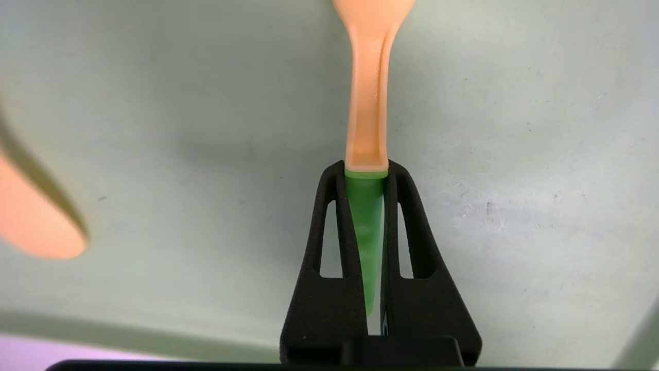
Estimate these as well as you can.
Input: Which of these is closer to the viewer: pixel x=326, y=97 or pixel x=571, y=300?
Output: Pixel x=326, y=97.
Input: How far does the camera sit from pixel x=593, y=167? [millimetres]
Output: ~146 millimeters.
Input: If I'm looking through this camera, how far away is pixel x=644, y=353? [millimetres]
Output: ~181 millimeters.
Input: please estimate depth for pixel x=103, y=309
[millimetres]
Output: ~187 millimeters.
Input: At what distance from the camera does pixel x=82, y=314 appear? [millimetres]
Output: ~189 millimeters.
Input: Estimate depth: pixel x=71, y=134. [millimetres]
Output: ~148 millimeters.
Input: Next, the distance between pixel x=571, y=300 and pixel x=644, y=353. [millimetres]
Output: ~55 millimeters.
